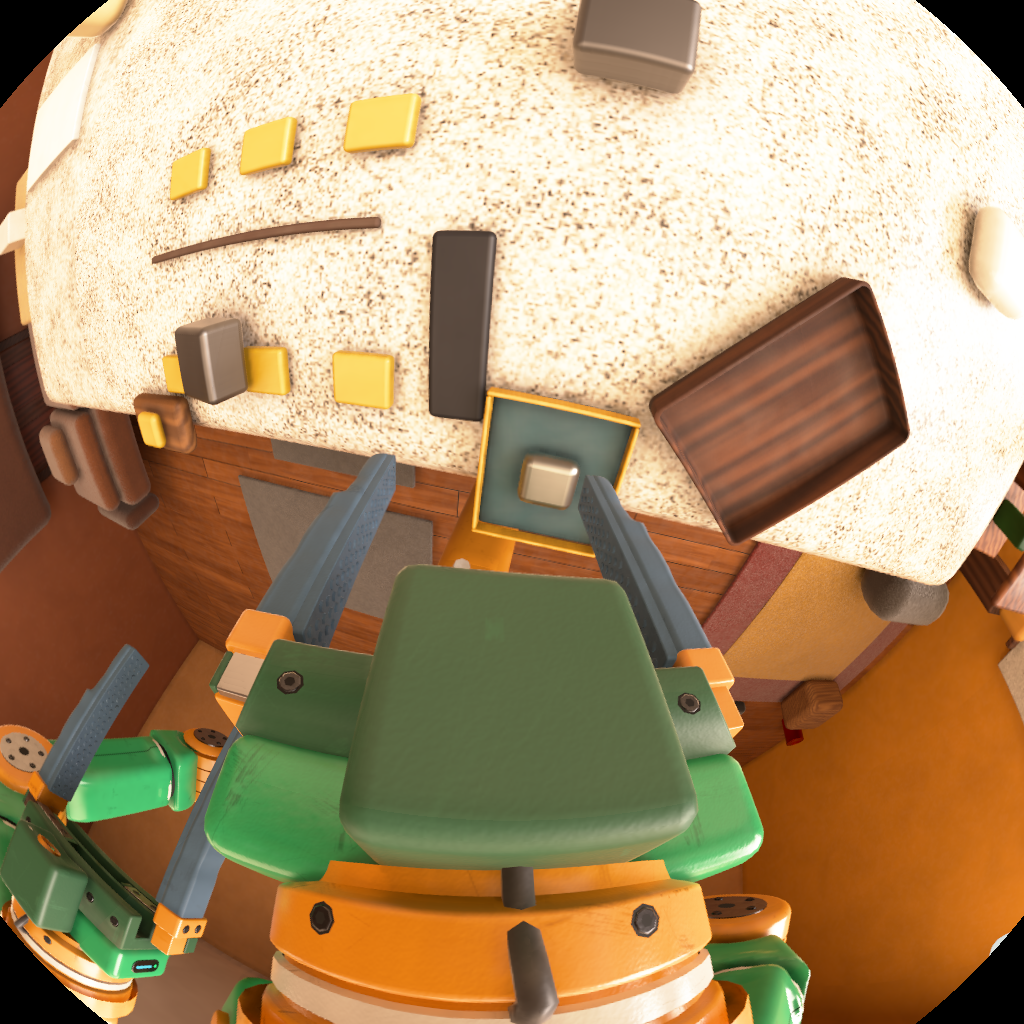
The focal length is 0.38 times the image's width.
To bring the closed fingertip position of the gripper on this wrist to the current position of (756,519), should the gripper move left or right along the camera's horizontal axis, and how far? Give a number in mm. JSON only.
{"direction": "right", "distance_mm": 242}

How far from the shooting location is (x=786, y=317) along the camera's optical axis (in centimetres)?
22.1

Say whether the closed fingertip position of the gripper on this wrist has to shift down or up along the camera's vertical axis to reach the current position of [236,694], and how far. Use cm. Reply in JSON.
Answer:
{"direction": "down", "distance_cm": 4.7}

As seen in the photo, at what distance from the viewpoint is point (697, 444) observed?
311 mm

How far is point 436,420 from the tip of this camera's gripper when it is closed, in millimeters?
198

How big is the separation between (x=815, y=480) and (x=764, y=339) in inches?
6.18

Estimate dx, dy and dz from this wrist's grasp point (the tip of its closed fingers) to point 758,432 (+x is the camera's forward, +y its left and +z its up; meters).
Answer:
(0.124, -0.225, 0.056)

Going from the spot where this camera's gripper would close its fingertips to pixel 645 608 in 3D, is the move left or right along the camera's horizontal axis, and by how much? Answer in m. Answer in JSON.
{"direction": "right", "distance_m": 0.045}

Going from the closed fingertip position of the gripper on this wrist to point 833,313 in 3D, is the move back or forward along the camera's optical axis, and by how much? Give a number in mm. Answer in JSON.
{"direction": "forward", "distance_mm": 48}

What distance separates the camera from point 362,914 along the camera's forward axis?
0.069 ft

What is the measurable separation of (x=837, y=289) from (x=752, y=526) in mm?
226

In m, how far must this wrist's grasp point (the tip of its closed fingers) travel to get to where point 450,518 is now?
1.473

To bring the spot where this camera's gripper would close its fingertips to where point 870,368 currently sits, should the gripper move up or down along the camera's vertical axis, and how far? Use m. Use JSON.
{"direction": "up", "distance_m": 0.114}

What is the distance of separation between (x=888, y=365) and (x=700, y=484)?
212 millimetres

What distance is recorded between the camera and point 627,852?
0.026m

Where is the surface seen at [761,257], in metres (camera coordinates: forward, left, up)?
(0.212, -0.190, 0.194)

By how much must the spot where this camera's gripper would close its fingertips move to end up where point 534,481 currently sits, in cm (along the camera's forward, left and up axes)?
(16.2, -2.9, 1.3)

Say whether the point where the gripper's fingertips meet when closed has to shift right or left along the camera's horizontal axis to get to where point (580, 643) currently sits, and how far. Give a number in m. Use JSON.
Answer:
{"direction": "right", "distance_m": 0.017}

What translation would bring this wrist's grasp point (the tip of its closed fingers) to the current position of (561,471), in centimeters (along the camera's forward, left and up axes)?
(15.3, -5.0, 2.0)

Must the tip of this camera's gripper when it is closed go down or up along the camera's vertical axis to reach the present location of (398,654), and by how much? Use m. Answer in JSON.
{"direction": "down", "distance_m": 0.027}
